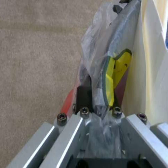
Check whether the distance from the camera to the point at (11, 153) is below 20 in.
yes
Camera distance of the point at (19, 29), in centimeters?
Looks like 56.5 cm.
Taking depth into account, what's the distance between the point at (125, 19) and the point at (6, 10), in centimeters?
Looks like 71.4 cm.
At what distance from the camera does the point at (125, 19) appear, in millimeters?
125 mm, roughly.
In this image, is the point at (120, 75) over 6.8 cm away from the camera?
yes
